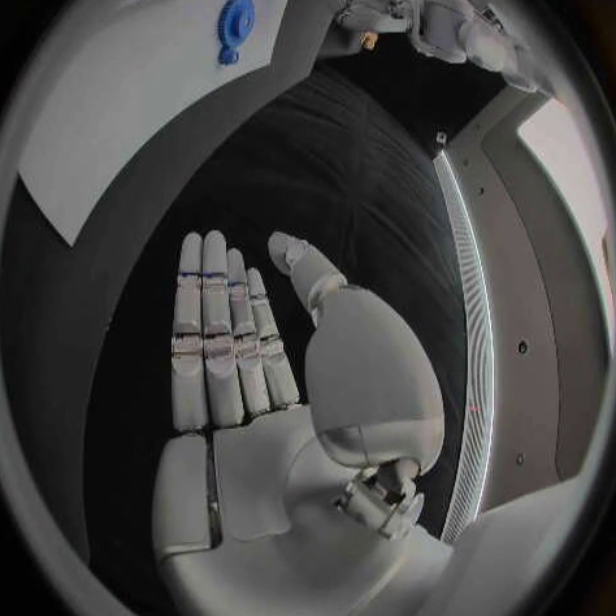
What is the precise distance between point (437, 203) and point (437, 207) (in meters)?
0.072

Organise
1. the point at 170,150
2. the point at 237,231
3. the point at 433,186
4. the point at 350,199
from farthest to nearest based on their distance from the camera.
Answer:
the point at 433,186
the point at 350,199
the point at 237,231
the point at 170,150

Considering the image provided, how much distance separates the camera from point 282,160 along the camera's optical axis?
0.822m

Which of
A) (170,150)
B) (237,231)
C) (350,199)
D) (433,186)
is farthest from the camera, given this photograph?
(433,186)

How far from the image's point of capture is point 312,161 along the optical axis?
35.28 inches

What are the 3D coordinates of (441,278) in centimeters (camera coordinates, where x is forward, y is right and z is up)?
(122.0, 111.3, 19.4)

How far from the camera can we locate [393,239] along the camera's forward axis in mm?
1031

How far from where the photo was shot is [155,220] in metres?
0.174

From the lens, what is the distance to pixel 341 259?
83.8cm

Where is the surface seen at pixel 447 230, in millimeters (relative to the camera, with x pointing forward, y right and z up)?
(1467, 1496, 657)

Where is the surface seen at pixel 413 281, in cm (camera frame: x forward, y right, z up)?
(105.0, 70.8, 14.2)

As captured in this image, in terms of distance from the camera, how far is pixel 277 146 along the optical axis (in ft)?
2.722

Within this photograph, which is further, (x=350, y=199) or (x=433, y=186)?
(x=433, y=186)

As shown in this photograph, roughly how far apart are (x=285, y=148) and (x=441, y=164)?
92.49 inches

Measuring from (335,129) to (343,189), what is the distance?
52.2 centimetres

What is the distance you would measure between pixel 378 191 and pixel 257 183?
2.708ft

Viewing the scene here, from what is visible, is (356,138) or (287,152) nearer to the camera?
(287,152)

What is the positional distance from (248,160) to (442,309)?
5.086ft

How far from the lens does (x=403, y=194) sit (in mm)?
1208

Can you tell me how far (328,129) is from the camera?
1.022 meters

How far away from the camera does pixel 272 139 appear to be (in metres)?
0.828

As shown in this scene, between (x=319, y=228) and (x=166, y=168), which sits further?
(x=319, y=228)

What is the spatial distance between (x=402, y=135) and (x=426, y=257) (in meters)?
1.382
